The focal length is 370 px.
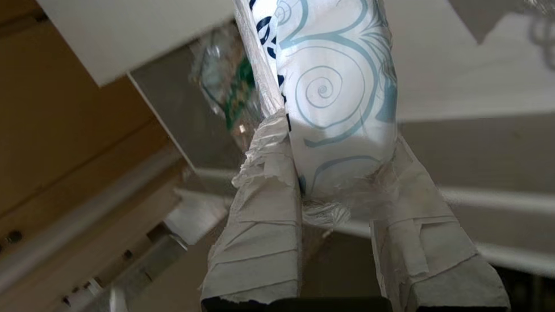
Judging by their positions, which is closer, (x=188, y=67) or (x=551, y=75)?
(x=551, y=75)

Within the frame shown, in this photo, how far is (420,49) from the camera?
451 mm

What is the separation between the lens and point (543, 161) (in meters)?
0.35

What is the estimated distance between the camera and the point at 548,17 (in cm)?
33.6

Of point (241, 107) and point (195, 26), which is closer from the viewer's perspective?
point (195, 26)

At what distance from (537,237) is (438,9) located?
26.4cm

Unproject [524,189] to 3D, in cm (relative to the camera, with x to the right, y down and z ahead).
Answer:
(23.8, 3.2, 33.8)

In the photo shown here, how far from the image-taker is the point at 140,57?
498mm

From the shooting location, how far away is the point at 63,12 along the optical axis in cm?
58.9

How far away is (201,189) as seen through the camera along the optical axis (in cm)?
78.6

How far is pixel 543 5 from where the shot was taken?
33.3 cm

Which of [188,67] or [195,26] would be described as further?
[188,67]

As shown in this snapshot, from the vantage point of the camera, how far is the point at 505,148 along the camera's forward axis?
1.279 feet

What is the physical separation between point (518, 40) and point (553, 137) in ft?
0.36

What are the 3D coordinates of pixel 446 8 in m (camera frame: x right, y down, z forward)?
(0.192, -0.168, 0.396)

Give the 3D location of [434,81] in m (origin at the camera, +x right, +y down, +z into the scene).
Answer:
(0.209, -0.098, 0.468)

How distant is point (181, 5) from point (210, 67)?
0.40 meters

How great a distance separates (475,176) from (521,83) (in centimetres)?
12.2

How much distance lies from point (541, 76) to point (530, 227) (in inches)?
7.01

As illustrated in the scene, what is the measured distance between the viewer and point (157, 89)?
819mm

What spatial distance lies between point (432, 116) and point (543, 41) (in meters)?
0.17
